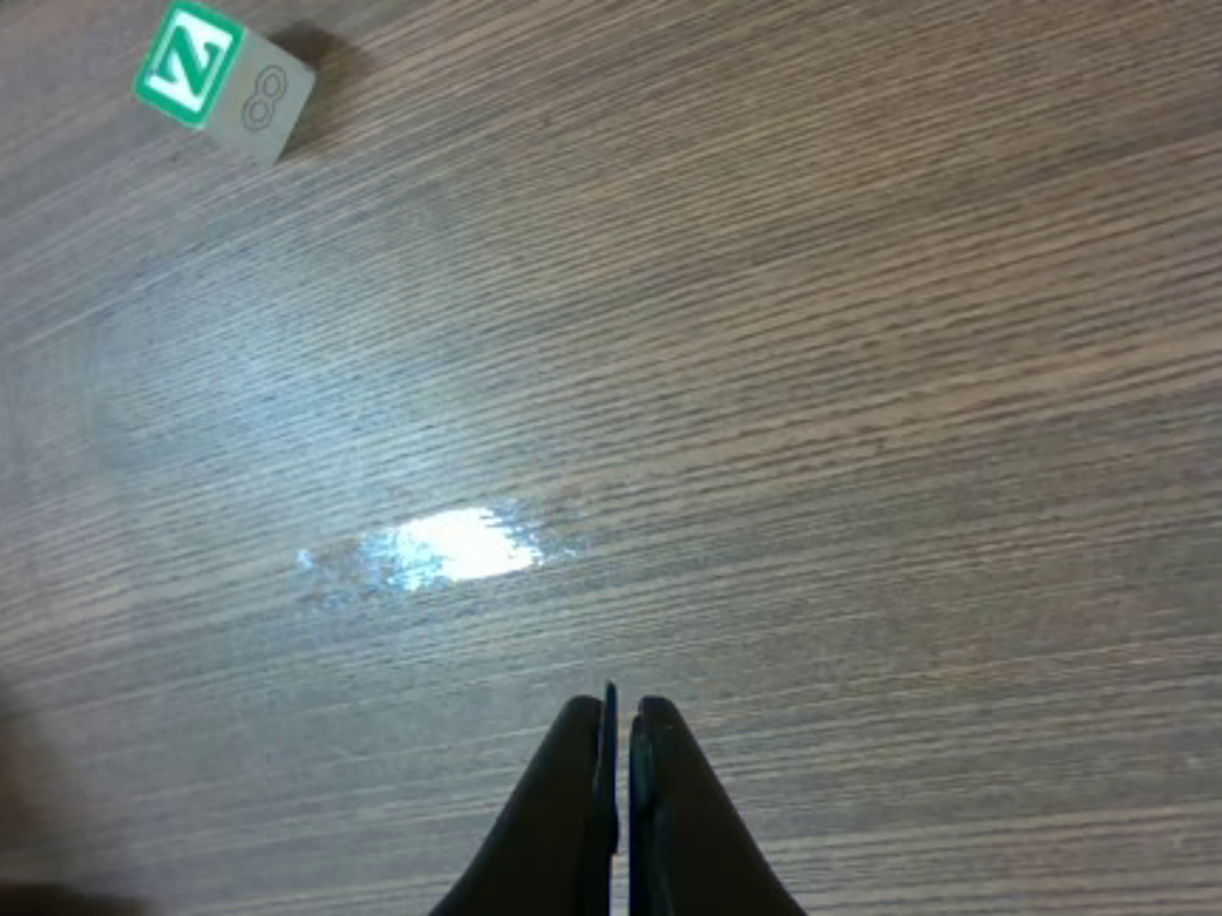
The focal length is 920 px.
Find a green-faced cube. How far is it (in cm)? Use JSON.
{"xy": [222, 80], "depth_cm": 24.8}
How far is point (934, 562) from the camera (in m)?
0.207
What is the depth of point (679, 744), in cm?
7.9
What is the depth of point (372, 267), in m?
0.260
